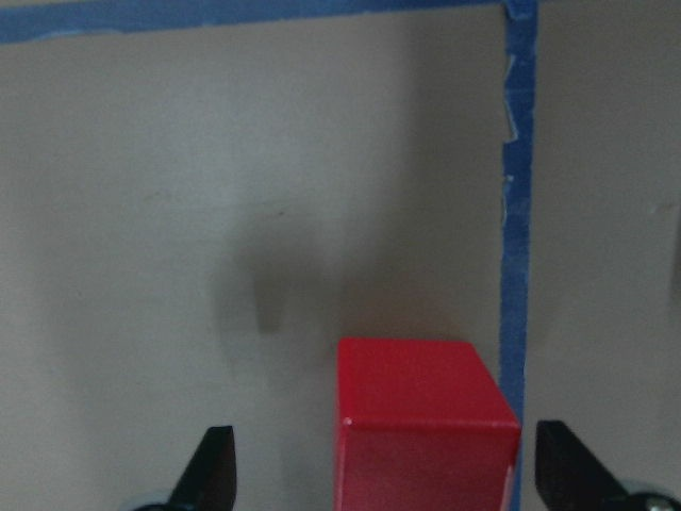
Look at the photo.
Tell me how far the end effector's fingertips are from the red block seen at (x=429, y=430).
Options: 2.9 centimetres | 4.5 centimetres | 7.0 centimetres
2.9 centimetres
